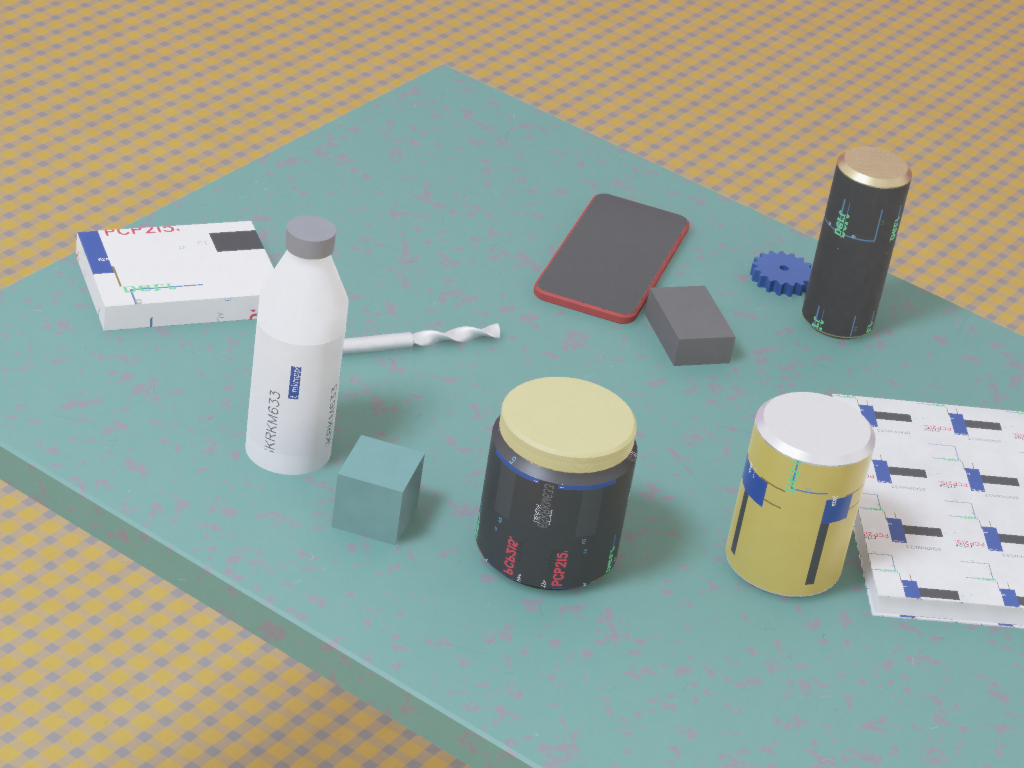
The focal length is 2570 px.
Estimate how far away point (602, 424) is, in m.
1.54
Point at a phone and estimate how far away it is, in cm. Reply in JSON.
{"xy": [612, 258], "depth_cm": 188.5}
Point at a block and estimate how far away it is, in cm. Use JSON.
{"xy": [689, 325], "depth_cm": 179.7}
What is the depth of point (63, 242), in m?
2.96
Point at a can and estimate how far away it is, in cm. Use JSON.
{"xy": [799, 494], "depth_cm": 154.9}
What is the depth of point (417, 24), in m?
3.53
